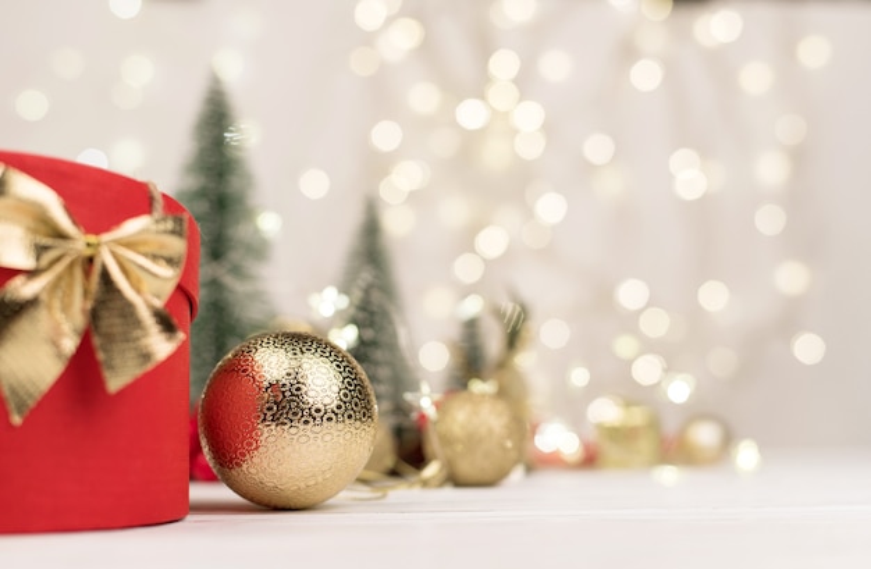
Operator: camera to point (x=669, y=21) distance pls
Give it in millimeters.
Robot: 965 millimeters
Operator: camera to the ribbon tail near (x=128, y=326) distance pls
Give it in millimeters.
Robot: 397 millimeters
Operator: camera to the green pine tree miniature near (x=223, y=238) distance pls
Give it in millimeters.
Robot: 765 millimeters
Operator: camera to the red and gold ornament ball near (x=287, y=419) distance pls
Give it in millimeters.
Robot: 455 millimeters
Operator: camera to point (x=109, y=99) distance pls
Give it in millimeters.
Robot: 892 millimeters
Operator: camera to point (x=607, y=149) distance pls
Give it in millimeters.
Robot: 951 millimeters
